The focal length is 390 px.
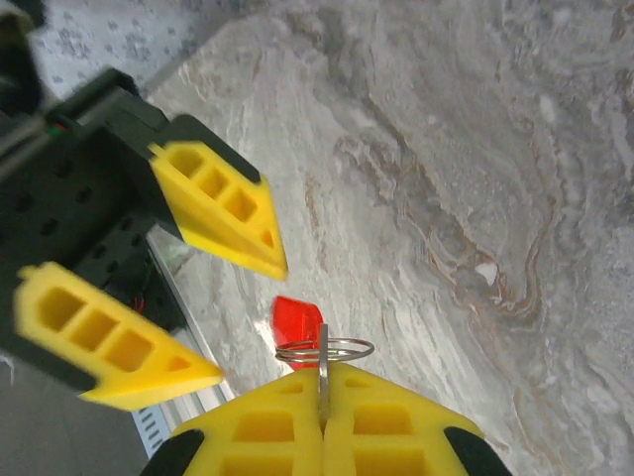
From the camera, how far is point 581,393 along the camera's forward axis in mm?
319

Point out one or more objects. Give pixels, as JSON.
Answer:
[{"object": "ring", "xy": [327, 349]}, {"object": "tag", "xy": [298, 319]}]

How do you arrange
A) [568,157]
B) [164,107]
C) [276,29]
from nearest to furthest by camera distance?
[568,157], [276,29], [164,107]

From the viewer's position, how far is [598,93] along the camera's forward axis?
37.7cm

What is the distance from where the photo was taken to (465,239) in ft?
1.261

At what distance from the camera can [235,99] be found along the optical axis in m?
0.543

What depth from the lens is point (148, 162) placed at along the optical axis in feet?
0.441

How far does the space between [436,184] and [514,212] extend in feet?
0.266

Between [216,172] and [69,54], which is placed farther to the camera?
[69,54]

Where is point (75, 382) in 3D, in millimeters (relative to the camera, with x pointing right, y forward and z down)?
(-67, 106, 40)

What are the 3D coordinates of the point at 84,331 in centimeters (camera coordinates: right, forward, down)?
(-6.8, 11.2, 2.7)

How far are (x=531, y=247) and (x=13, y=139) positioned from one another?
1.263ft

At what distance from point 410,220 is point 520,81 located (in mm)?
189

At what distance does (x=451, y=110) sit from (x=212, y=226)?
1.188ft

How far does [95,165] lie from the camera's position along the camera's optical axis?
0.461 ft

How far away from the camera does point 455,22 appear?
45.4 centimetres

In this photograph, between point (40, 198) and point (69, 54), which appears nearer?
point (40, 198)

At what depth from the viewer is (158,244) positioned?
520 mm
